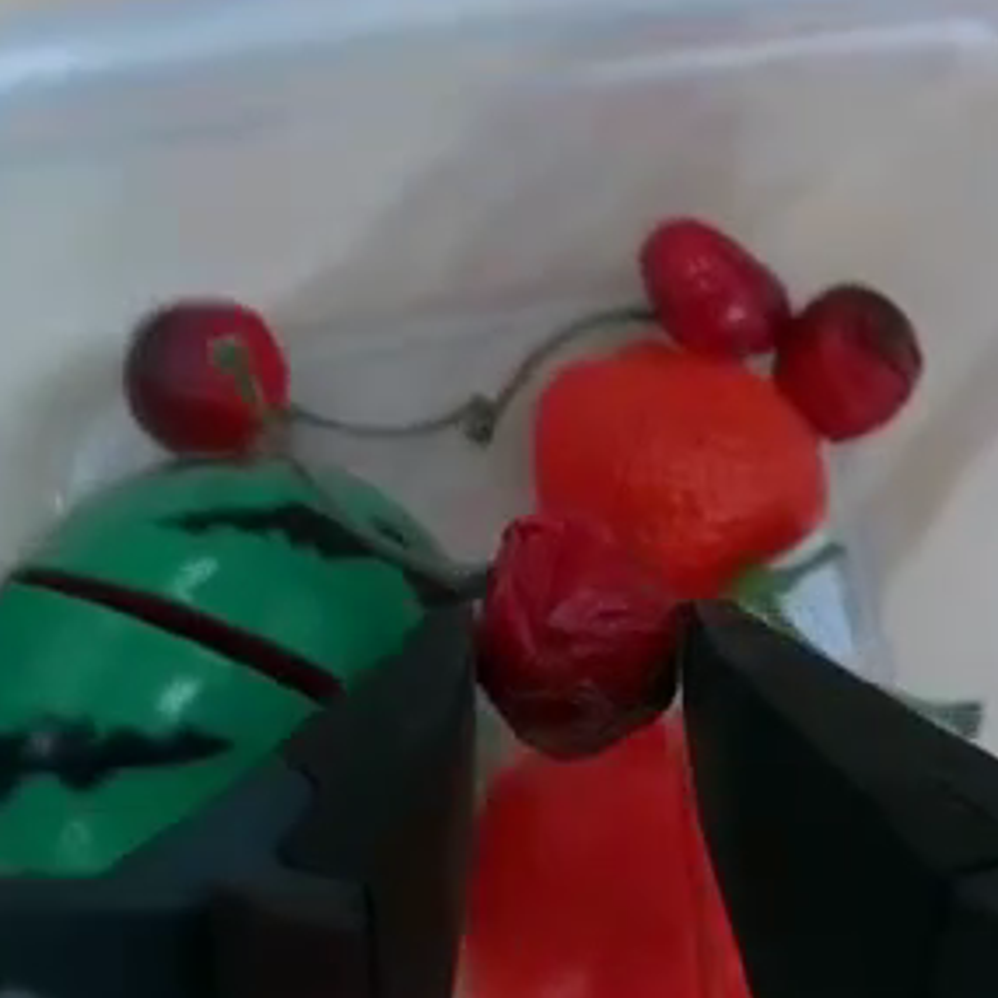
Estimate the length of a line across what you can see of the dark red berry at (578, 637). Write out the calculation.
Real size: about 2.2 cm
Endpoints: (555, 753), (600, 530)
Apparent size = sqrt((600 - 555)^2 + (753 - 530)^2) = 227 px
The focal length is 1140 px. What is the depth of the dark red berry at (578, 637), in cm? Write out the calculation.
Distance from the camera = focal length * real size / apparent size = 1140 * 2.2 / 227 = 11.0 cm
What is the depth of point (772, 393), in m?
0.16
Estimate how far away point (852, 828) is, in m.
0.07
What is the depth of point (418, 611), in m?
0.13
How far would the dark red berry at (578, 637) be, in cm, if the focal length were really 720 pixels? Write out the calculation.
Distance from the camera = focal length * real size / apparent size = 720 * 2.2 / 227 = 7.0 cm
